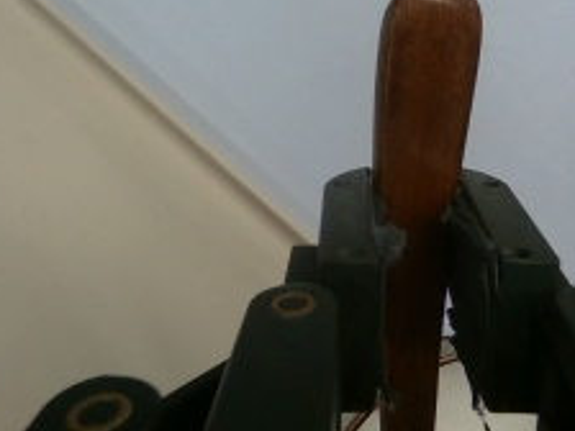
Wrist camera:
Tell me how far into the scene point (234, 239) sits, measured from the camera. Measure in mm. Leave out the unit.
244
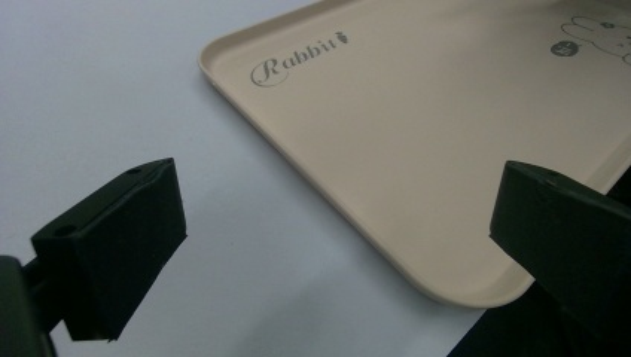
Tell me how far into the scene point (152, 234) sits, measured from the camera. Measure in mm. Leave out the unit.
78
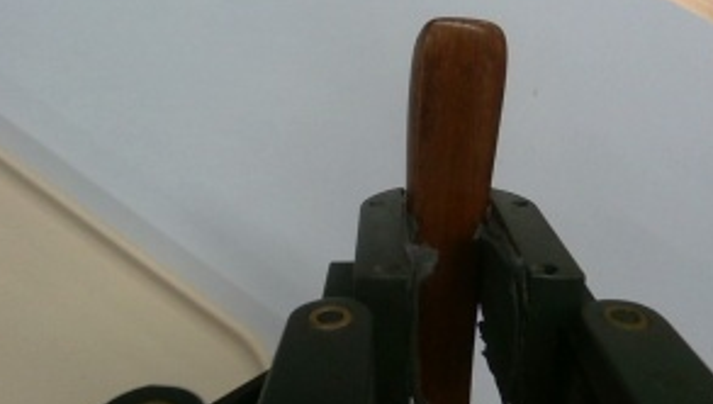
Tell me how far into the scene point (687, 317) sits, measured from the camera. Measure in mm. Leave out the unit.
192
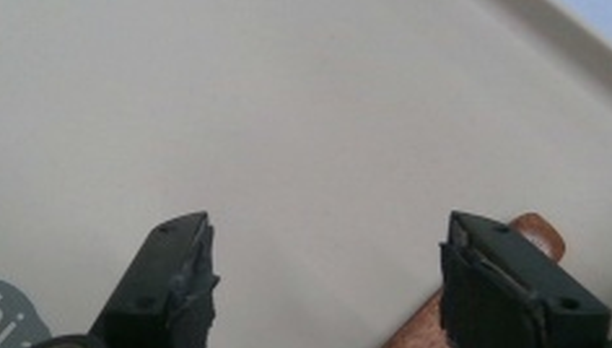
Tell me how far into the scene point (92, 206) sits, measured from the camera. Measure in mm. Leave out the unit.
163
